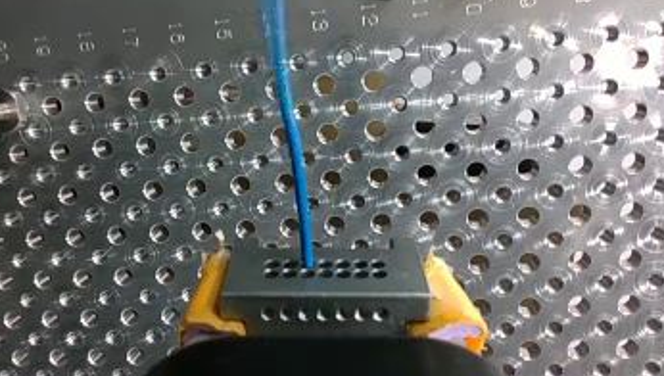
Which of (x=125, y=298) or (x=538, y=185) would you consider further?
(x=125, y=298)

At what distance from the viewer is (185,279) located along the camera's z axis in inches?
10.34

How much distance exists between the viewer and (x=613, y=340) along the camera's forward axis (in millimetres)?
249

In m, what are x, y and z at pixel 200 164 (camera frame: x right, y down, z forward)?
(-0.057, -0.010, 0.250)

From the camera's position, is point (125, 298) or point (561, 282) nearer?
point (561, 282)

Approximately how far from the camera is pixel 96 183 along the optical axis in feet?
0.84

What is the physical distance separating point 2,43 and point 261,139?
120mm

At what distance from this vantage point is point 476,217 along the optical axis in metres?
0.25

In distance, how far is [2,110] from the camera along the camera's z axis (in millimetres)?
244

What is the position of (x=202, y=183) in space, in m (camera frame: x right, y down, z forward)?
(-0.058, -0.002, 0.257)

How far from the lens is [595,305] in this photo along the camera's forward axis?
247mm

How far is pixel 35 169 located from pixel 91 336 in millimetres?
83

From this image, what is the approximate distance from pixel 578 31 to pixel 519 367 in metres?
0.14

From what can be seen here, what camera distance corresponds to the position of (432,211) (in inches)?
9.71

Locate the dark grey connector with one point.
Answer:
(327, 277)

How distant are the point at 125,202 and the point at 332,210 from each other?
9.3 cm

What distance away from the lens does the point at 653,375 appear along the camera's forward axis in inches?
9.89
